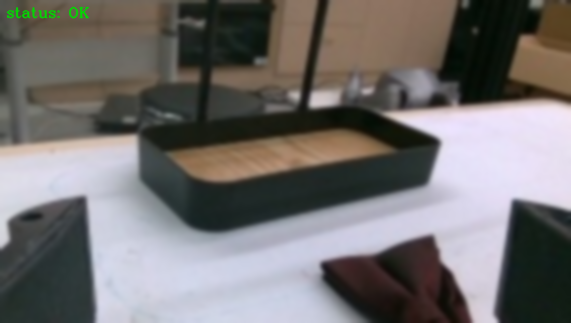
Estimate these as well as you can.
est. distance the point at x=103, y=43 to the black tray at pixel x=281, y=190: 1737 millimetres
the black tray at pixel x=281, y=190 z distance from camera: 305 millimetres
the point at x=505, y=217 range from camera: 357 millimetres
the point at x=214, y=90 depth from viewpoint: 1394 millimetres
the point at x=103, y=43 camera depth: 1863 millimetres
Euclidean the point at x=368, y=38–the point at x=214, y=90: 2181 millimetres
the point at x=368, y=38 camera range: 3389 millimetres
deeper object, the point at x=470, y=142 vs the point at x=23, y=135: the point at x=23, y=135
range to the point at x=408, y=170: 373 millimetres
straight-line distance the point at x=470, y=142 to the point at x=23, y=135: 1573 millimetres
